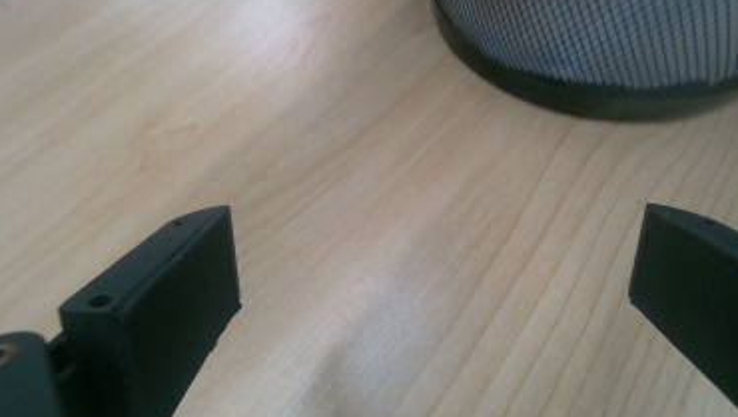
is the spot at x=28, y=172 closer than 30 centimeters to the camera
Yes.
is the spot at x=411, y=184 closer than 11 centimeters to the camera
No.
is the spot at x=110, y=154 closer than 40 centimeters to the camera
Yes.
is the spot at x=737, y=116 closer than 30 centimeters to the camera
Yes.
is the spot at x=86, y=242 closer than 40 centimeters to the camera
Yes.
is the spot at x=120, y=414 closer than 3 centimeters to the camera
No.
